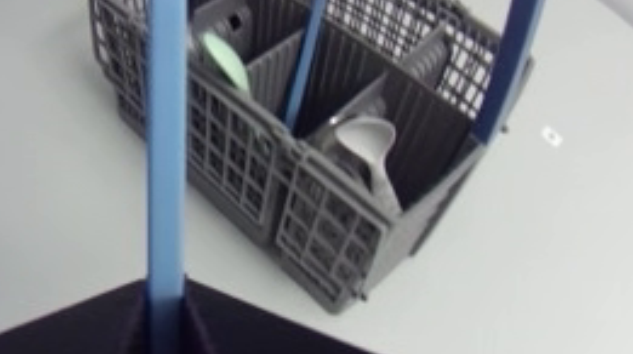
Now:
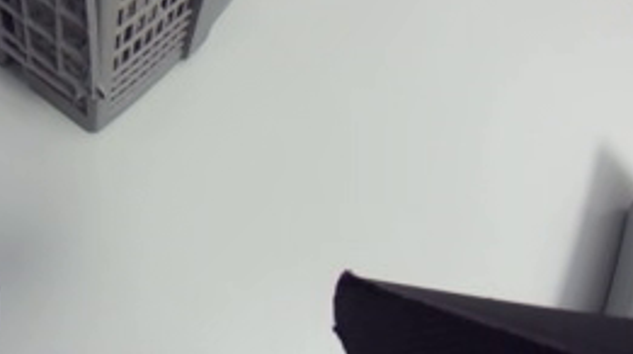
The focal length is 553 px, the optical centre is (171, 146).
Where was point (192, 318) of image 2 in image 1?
out of view
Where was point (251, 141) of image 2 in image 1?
[457, 329]
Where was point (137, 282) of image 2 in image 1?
out of view
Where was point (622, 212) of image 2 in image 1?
out of view
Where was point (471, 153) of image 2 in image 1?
[625, 339]
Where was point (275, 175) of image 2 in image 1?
out of view
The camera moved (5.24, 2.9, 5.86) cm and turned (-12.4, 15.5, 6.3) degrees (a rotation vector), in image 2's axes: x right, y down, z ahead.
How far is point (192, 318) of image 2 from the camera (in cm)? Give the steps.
Match in image 1: out of view, so can't triangulate
Depth ≈ 23.6 cm
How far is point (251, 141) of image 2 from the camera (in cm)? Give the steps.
Match in image 1: (457, 329)
Lens distortion: too large to triangulate
Depth ≈ 27.7 cm
